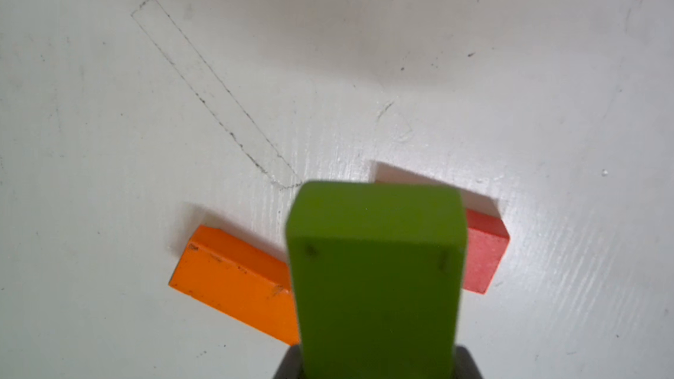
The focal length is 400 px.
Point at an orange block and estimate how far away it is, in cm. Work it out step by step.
Pixel: (233, 276)
Edge pixels: (231, 316), (263, 252)
Span in the image = √((263 − 231)² + (316 − 252)²) = 72 px
Physical span ≈ 3.2 cm
Depth = focal length × physical span / span in the image = 400 × 3.2 / 72 = 17.8 cm
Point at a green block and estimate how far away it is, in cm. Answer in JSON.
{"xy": [375, 239], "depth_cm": 6.5}
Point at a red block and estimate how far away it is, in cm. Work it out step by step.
Pixel: (488, 237)
Edge pixels: (485, 292), (487, 215)
Span in the image = √((487 − 485)² + (292 − 215)²) = 77 px
Physical span ≈ 3.1 cm
Depth = focal length × physical span / span in the image = 400 × 3.1 / 77 = 16.1 cm
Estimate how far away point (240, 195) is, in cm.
17.6
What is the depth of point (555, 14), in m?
0.144
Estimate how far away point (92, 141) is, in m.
0.169
